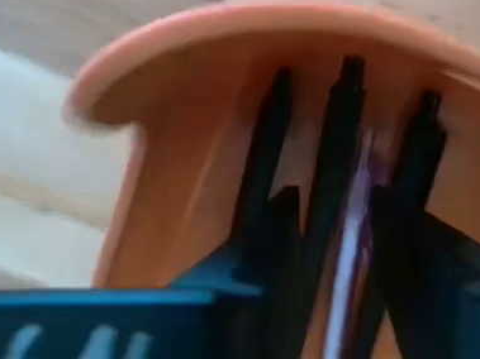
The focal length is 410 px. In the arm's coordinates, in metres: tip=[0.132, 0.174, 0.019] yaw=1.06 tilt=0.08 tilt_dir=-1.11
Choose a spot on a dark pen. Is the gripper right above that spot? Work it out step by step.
Dark pen: pixel (348, 94)
Spot straight below the gripper: (337, 167)
Gap right in the picture ≈ 0.003 m
Gap up in the picture ≈ 0.022 m
Picture right, in the arm's axes = (cos(yaw), sin(yaw)) = (cos(1.06), sin(1.06)) = (0.489, 0.872)
Picture up, in the arm's axes = (-sin(yaw), cos(yaw)) = (-0.872, 0.489)
Move = gap right × picture right + gap up × picture up = 0.003 × (0.489, 0.872) + 0.022 × (-0.872, 0.489) = (-0.018, 0.013) m
Goal = tip + move = (0.132, 0.174) + (-0.018, 0.013) = (0.114, 0.187) m
Distance to move = √((-0.018)² + 0.013²) = 0.022 m
Lined up (within 0.02 m)? 0.022 ≥ 0.02, so no
